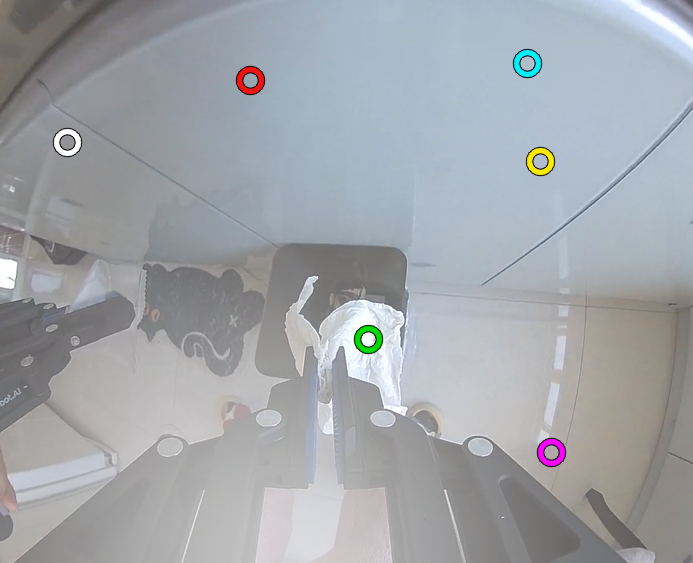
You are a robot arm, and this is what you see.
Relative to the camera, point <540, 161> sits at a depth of 0.164 m.
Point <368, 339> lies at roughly 0.135 m from the camera.
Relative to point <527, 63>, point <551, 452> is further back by 0.535 m.
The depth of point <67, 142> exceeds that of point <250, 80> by 0.034 m.
